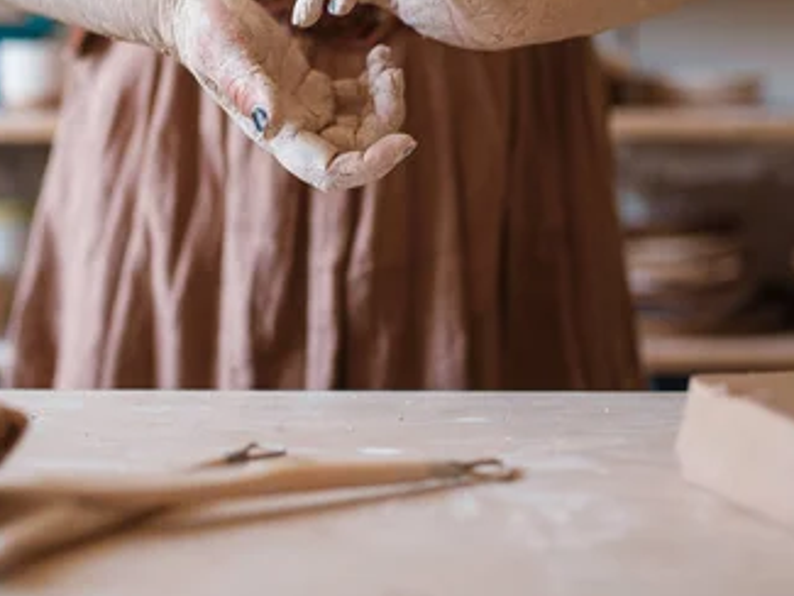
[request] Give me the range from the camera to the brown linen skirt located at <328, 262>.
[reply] It's 40.9 inches away.
